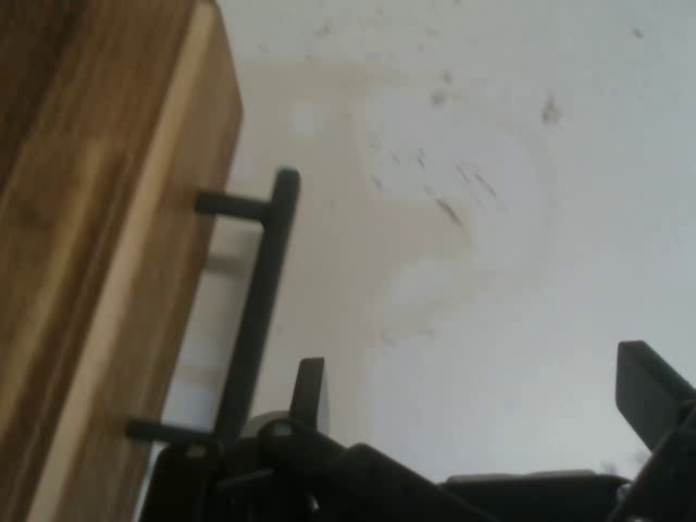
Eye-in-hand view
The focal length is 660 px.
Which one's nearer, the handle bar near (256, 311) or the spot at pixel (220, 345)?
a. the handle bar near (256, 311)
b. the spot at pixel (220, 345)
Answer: a
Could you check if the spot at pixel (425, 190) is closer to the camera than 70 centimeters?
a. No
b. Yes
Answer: b
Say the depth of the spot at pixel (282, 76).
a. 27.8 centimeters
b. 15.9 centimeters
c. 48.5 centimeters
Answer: c
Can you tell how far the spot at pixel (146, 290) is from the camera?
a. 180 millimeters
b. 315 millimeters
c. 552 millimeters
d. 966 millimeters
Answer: b
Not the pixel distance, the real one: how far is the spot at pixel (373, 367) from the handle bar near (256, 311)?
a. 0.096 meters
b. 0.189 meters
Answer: a
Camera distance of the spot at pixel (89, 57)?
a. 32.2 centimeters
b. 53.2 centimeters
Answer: a
